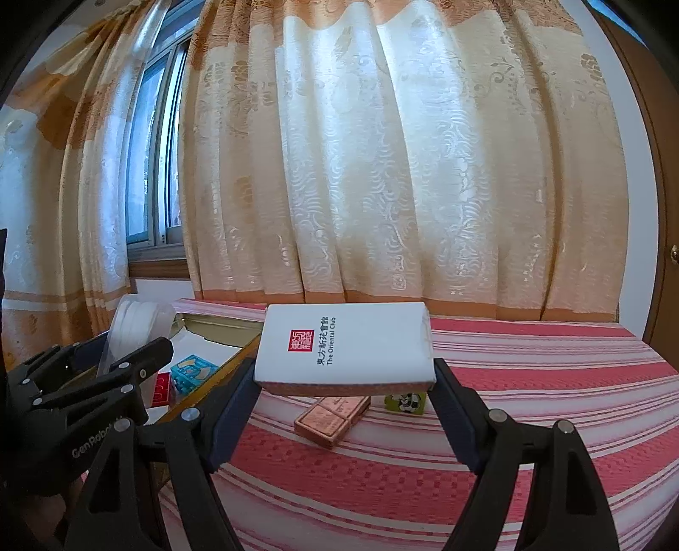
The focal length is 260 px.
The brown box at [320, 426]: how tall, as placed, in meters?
0.017 meters.
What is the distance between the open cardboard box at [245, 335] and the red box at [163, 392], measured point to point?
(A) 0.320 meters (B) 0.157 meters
B
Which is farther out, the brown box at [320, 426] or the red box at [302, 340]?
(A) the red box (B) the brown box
B
